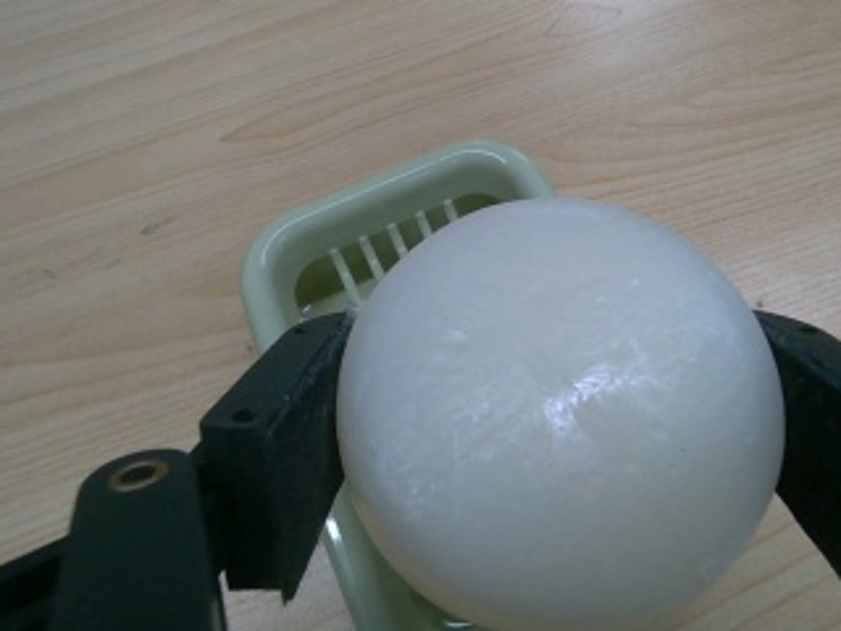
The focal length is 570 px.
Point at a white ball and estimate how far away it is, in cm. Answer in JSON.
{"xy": [561, 400], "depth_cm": 6.9}
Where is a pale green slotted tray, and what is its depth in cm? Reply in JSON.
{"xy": [327, 248], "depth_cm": 15.8}
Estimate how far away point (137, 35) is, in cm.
22.2
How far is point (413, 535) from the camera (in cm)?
6.9
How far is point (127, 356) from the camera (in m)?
0.172
